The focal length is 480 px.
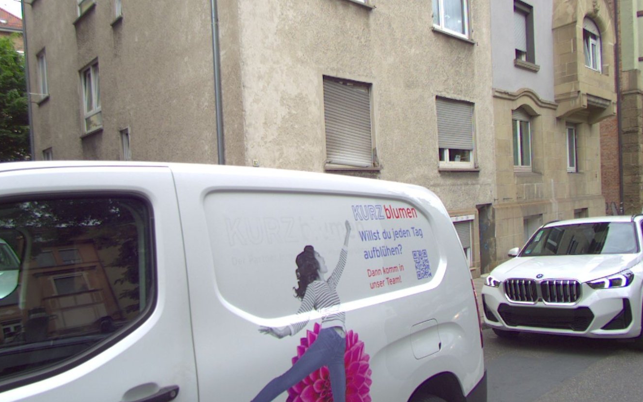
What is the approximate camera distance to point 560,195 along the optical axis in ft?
55.9

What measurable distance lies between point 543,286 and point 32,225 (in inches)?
257

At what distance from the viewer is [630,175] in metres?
24.1

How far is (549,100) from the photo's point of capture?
1645cm

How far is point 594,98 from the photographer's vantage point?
17.6m

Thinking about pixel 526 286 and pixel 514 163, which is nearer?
pixel 526 286

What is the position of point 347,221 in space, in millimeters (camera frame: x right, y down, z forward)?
(105, 90, 2199)

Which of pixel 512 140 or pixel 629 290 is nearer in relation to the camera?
pixel 629 290

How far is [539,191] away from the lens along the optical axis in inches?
625

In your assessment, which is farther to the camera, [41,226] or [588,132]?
[588,132]

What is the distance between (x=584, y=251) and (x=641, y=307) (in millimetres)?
1171

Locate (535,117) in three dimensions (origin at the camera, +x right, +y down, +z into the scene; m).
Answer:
(6.62, -2.51, 16.31)

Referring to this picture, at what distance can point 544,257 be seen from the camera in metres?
6.85

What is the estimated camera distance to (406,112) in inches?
429

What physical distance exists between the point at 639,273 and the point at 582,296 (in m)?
0.67

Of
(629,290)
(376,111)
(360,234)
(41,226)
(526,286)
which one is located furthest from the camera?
(376,111)

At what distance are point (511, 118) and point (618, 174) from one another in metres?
13.1

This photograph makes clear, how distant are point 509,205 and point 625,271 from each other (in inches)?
323

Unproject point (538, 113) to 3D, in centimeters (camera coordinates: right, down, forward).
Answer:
(670, -262, 1627)

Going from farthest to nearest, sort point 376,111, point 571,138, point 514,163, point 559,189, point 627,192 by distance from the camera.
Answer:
1. point 627,192
2. point 571,138
3. point 559,189
4. point 514,163
5. point 376,111

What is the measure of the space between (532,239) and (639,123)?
1969 centimetres

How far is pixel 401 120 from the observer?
10.7 metres

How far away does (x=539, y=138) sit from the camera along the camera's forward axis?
16.3 metres
